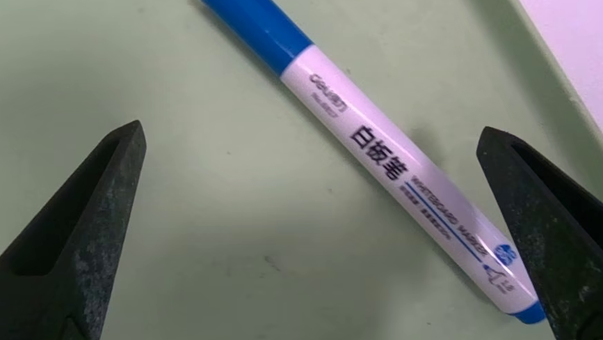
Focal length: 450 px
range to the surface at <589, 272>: 3.2 in
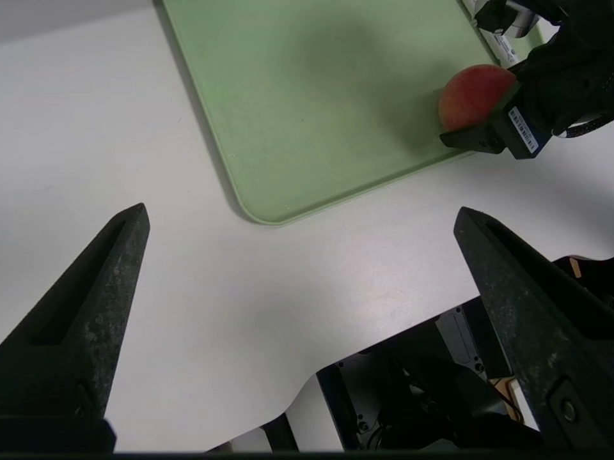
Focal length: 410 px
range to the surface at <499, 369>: 22.7 in
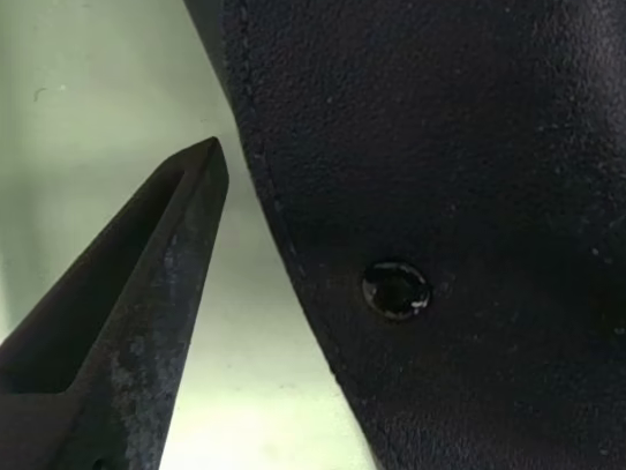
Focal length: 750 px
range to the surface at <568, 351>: 4.1 in
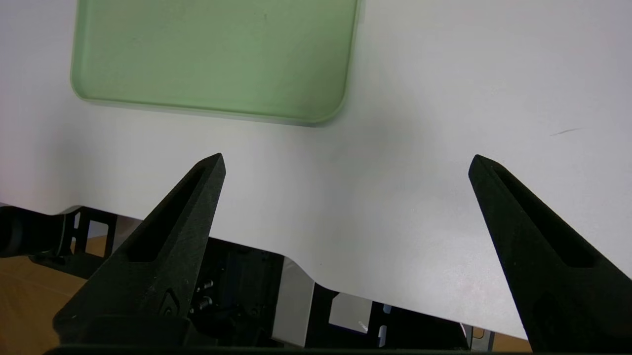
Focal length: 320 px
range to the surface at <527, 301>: 3.2 in
